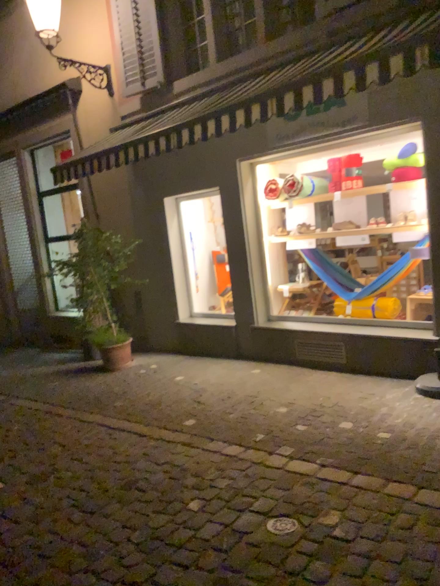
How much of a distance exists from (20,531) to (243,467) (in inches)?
57.0

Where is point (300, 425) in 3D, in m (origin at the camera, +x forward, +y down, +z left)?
(3.93, 1.12, -0.65)

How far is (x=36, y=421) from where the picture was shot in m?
4.94

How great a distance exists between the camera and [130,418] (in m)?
4.65

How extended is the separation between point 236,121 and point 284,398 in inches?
98.9

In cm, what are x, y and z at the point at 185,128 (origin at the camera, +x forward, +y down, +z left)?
(460, -148, 31)

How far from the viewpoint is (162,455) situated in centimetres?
376

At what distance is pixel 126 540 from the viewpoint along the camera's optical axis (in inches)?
107

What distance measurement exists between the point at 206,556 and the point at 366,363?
298 centimetres

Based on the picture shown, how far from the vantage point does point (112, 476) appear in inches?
139

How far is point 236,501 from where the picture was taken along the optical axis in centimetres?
298

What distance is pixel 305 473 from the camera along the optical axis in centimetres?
320

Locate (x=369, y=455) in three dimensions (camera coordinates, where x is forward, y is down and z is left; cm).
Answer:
(331, 114, -101)

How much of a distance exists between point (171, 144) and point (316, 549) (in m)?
3.71

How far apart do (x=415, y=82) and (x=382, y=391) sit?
2713 mm

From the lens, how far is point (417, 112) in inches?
171

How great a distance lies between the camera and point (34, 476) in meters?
3.71
